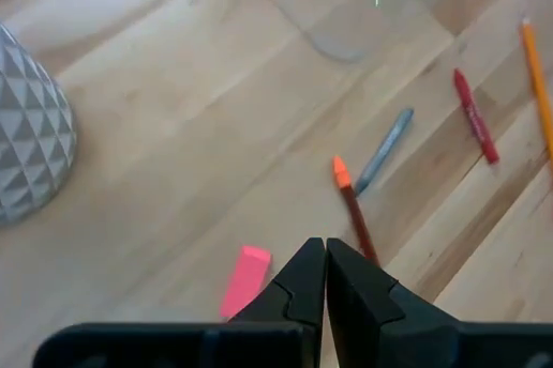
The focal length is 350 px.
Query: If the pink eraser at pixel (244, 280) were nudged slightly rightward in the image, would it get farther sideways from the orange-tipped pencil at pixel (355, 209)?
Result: No
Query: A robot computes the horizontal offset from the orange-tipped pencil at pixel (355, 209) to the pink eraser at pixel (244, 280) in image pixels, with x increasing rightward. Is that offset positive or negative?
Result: Negative
